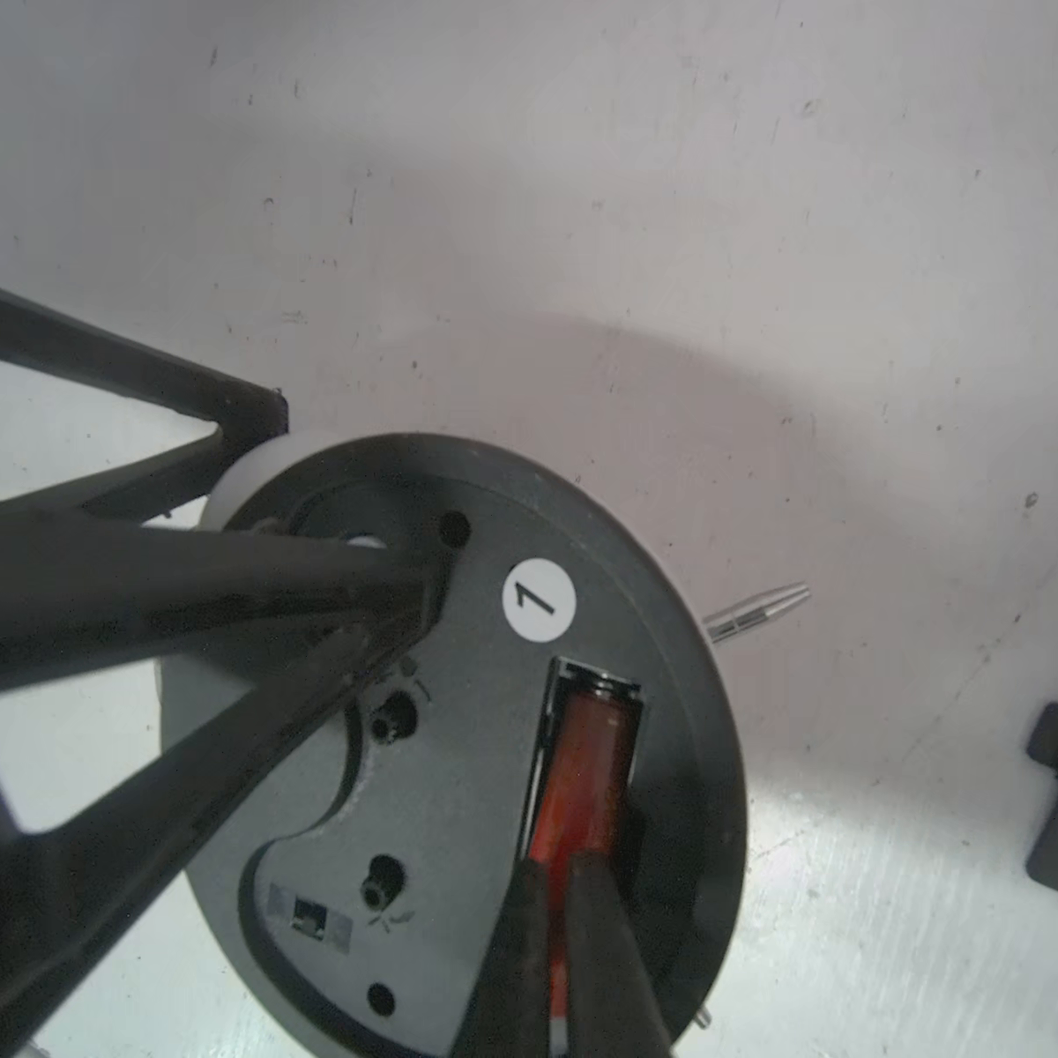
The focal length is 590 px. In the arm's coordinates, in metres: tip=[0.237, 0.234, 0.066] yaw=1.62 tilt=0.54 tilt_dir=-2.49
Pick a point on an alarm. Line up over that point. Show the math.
Alarm: pixel (457, 733)
Spot straight below the gripper: (592, 766)
Offset right in the picture ~ -0.014 m
Offset up in the picture ~ 0.021 m
Picture right, in the arm's axes = (cos(yaw), sin(yaw)) = (cos(1.62), sin(1.62)) = (-0.049, 0.999)
Picture up, in the arm's axes = (-sin(yaw), cos(yaw)) = (-0.999, -0.049)
Move = offset right * picture right + offset up * picture up = -0.014 * (-0.049, 0.999) + 0.021 * (-0.999, -0.049) = (-0.020, -0.015) m
Target = tip + move = (0.237, 0.234) + (-0.020, -0.015) = (0.217, 0.219) m
Distance to move = sqrt((-0.020)**2 + (-0.015)**2) = 0.025 m
Lined up before the move (within 0.02 m)? 0.025 >= 0.02, so no
